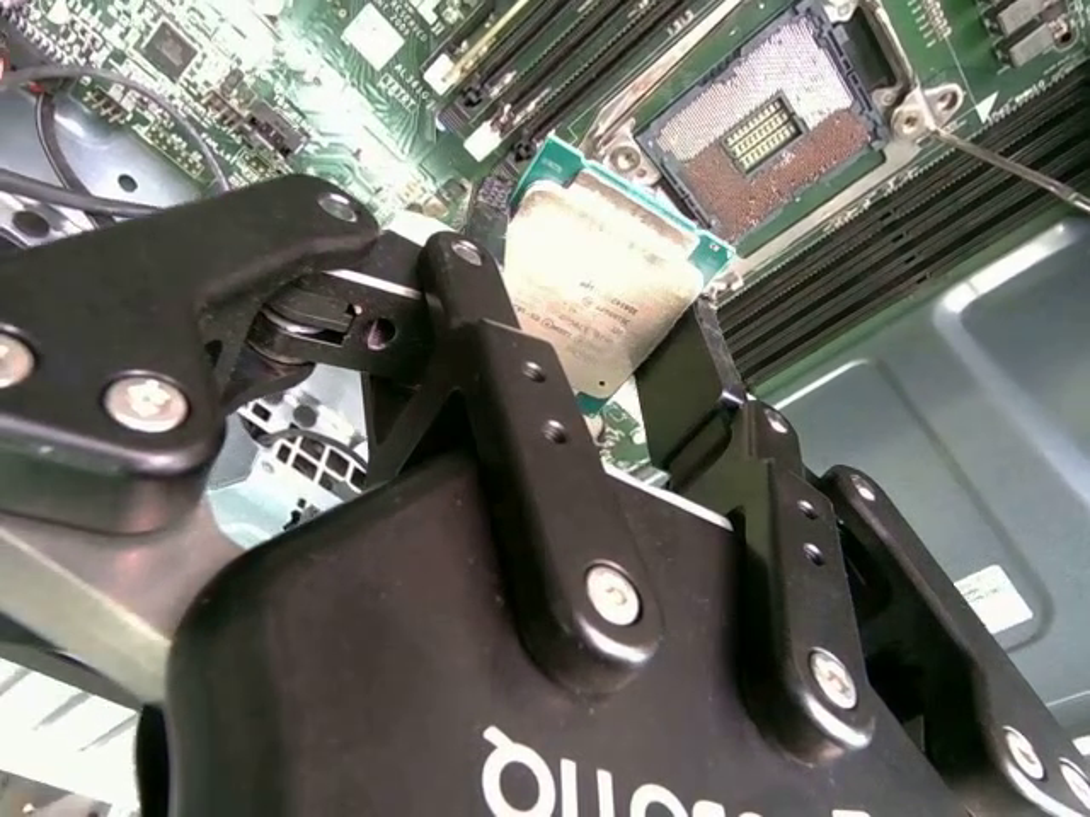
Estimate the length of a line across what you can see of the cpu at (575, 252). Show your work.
True size ~ 4.7 cm
Endpoints: (513, 194), (665, 336)
Apparent size = sqrt((665 - 513)**2 + (336 - 194)**2) = 208 px
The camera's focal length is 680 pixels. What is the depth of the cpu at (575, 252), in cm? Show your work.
Distance = focal length * true size / apparent size = 680 * 4.7 / 208 = 15.4 cm
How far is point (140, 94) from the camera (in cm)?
19.6
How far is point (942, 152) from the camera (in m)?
0.212
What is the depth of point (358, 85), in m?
0.197
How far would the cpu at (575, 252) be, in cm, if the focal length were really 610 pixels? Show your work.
Distance = focal length * true size / apparent size = 610 * 4.7 / 208 = 13.8 cm
